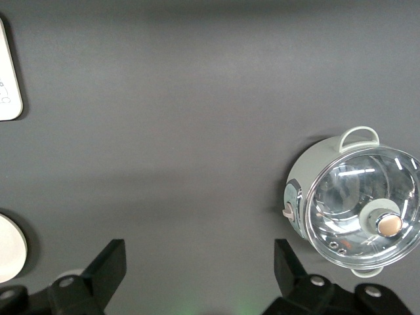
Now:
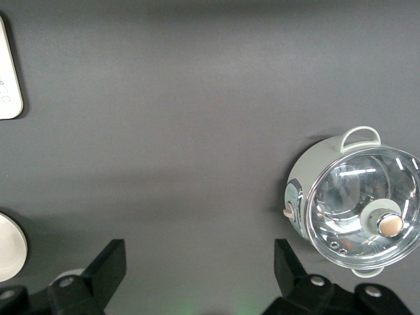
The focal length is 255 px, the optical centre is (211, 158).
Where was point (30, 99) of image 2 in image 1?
[30, 100]
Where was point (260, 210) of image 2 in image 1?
[260, 211]
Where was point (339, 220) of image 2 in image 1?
[338, 220]
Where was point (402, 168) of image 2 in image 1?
[401, 168]
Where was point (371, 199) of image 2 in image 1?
[370, 199]
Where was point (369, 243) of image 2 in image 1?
[368, 243]
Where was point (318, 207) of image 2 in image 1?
[317, 207]
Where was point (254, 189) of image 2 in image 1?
[253, 190]
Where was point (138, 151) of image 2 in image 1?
[138, 151]
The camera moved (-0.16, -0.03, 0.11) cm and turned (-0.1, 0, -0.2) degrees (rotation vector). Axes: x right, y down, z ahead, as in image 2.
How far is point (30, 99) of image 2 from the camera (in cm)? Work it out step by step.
In image 1: (30, 100)
Lens distortion: small
Corrected for the turn = (30, 100) rotated by (0.1, 0, 0.2) degrees = (30, 99)
Shift in x = 30 - 30 = 0 px, too small to triangulate
Depth ~ 54.8 cm
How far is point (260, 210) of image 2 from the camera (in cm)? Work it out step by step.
In image 1: (260, 211)
Lens distortion: small
Corrected for the turn = (260, 211) rotated by (0.1, 0, 0.2) degrees = (260, 211)
Shift in y = 211 - 210 = 1 px, too small to triangulate
Depth ~ 60.7 cm
